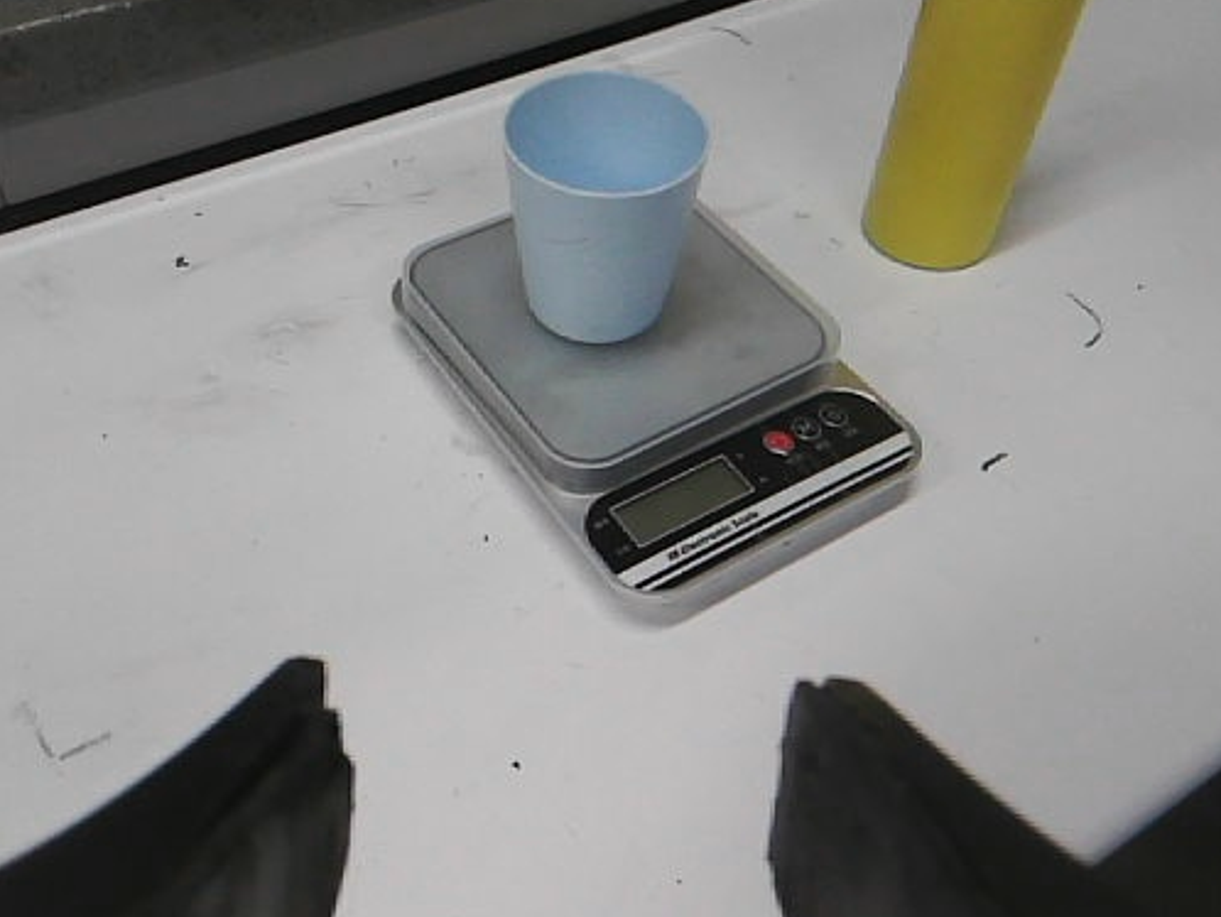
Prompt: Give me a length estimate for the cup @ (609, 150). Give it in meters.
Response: around 0.100m

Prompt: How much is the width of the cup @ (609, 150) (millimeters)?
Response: around 64mm

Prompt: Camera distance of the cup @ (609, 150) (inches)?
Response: around 18.4in

